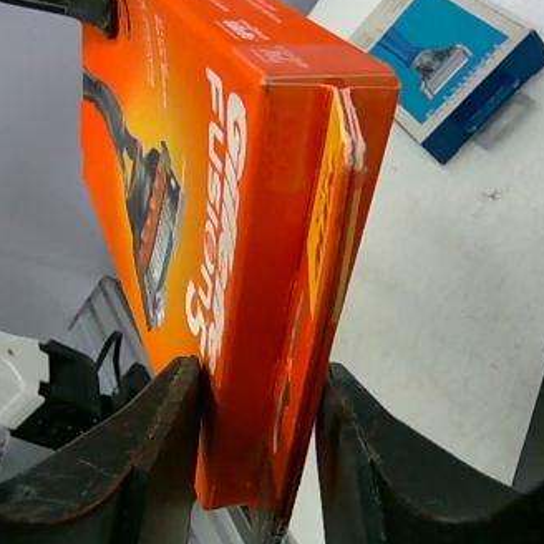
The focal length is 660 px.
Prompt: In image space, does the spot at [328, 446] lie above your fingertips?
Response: No.

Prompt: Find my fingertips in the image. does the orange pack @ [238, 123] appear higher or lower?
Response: Higher.

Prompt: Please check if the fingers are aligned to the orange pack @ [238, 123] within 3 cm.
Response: No.

